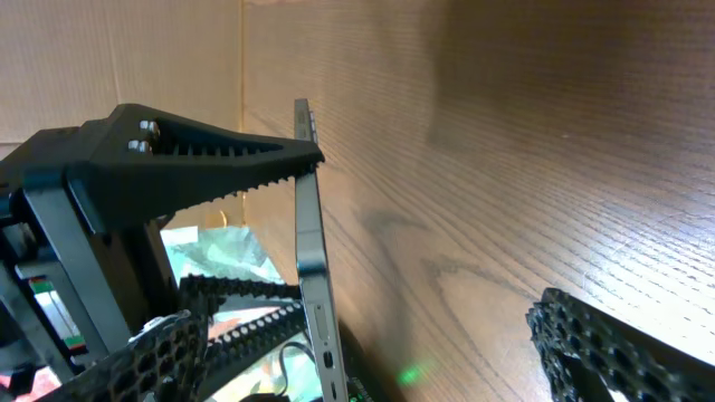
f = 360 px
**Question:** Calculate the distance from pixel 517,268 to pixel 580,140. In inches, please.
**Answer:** About 3.4 inches, straight-line.

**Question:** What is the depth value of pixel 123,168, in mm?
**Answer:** Its depth is about 99 millimetres.

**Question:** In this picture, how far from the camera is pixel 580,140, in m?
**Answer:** Approximately 0.187 metres.

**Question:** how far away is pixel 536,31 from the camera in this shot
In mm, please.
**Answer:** I'd say 199 millimetres.

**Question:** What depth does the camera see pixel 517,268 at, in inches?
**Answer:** I'd estimate 9.0 inches.

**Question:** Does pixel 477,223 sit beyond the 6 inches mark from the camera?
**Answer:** Yes.

